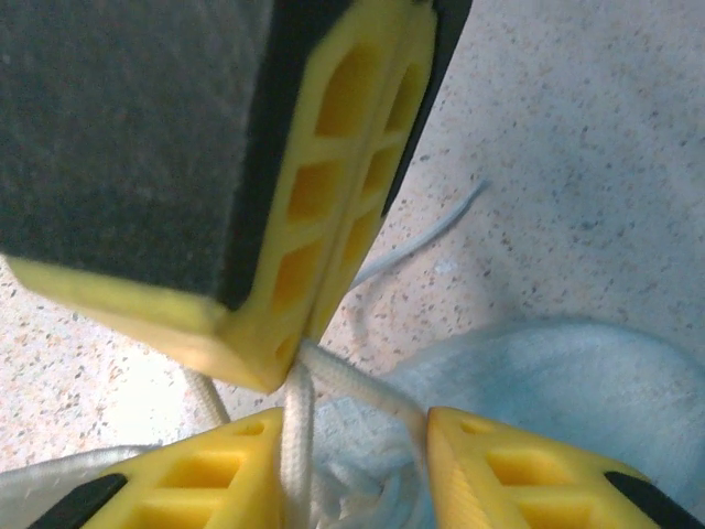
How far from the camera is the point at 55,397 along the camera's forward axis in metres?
0.19

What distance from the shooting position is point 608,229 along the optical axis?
199 millimetres

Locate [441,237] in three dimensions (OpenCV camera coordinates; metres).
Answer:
(0.041, -0.015, 0.205)

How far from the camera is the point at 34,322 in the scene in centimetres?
20.3

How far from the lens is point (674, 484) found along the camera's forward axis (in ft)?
0.43

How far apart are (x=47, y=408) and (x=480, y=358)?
7.17 inches

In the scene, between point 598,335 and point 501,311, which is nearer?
point 598,335

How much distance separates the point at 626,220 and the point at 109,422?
0.811ft

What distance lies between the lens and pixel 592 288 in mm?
188

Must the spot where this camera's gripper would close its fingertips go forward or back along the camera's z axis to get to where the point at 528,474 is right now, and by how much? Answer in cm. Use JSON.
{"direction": "back", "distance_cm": 2.1}

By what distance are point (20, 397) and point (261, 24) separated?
224 millimetres

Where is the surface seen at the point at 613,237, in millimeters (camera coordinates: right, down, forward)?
(119, -15, 197)

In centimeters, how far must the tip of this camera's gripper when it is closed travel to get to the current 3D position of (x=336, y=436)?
3.7

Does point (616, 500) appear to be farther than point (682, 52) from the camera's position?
No

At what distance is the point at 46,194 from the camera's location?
0.147 ft

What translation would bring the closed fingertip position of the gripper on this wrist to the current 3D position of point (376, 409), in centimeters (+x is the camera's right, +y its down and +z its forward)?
(0.5, 0.8, 3.9)

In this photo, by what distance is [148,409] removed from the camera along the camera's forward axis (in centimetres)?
18.1

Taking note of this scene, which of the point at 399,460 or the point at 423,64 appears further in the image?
the point at 399,460

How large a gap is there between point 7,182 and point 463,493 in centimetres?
7.1

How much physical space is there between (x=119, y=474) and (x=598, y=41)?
0.31m

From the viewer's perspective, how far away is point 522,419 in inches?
5.62

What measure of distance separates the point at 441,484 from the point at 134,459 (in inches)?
2.11

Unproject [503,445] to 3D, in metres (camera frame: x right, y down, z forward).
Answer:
(0.025, 0.029, 0.071)

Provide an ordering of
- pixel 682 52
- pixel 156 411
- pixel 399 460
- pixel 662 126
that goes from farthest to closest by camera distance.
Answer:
pixel 682 52 → pixel 662 126 → pixel 156 411 → pixel 399 460

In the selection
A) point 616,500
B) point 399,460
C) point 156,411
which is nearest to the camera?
point 616,500

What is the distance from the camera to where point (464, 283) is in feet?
0.64

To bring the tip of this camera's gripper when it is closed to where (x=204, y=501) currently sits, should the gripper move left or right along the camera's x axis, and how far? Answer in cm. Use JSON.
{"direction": "left", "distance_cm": 2.2}
